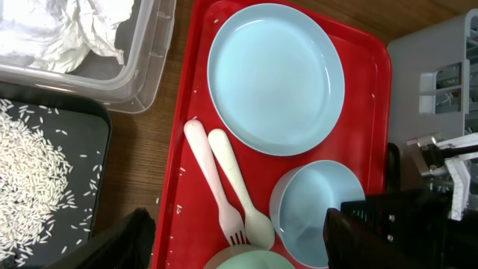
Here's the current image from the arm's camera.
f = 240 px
**So how far away from us is the red tray at [190, 237] in this picture?**
Estimated at 265 millimeters.

**fingertips to the pale blue plate at [276, 72], full move in tool frame pls**
Should be 48 millimeters to the right, 8 millimeters up and 243 millimeters forward.

**How far must the jaws travel forward to reach the level of the black tray at [84, 119]?**
151 millimeters in the pointing direction.

**Give me the in-plane correction for aiming the gripper at the red tray at [190, 237].**
Correction is 53 millimeters to the left and 146 millimeters down.

**Sideways adjustment for the black tray at [84, 119]?**
Maybe 154 millimeters to the left.

